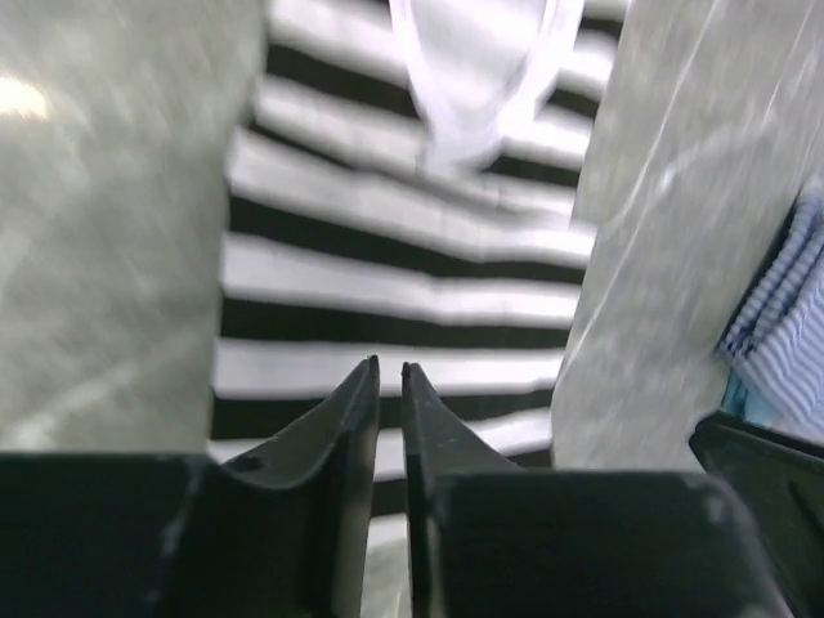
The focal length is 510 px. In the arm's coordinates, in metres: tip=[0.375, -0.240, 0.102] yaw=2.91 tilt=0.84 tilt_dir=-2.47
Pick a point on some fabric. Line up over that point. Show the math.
Fabric: pixel (358, 254)
Where the gripper would land: (281, 309)
Error right in the picture ≈ 0.037 m
Error up in the picture ≈ 0.022 m
Picture right, in the arm's axes = (cos(yaw), sin(yaw)) = (cos(2.91), sin(2.91)) = (-0.973, 0.230)
Picture up, in the arm's axes = (-sin(yaw), cos(yaw)) = (-0.230, -0.973)
Move = error right × picture right + error up × picture up = 0.037 × (-0.973, 0.230) + 0.022 × (-0.230, -0.973) = (-0.041, -0.013) m
New position = tip + move = (0.375, -0.240) + (-0.041, -0.013) = (0.334, -0.253) m
Distance to move = √((-0.041)² + (-0.013)²) = 0.043 m
Already lined up (within 0.02 m)? 0.043 ≥ 0.02, so no
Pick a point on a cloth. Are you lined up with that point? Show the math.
Cloth: pixel (774, 340)
Where the gripper would land: (281, 309)
Error right in the picture ≈ 0.407 m
Error up in the picture ≈ -0.070 m
Picture right, in the arm's axes = (cos(yaw), sin(yaw)) = (cos(2.91), sin(2.91)) = (-0.973, 0.230)
Picture up, in the arm's axes = (-sin(yaw), cos(yaw)) = (-0.230, -0.973)
Move = error right × picture right + error up × picture up = 0.407 × (-0.973, 0.230) + (-0.070) × (-0.230, -0.973) = (-0.380, 0.162) m
New position = tip + move = (0.375, -0.240) + (-0.380, 0.162) = (-0.005, -0.078) m
Distance to move = √((-0.380)² + 0.162²) = 0.413 m
Lined up (within 0.02 m)? 0.413 ≥ 0.02, so no
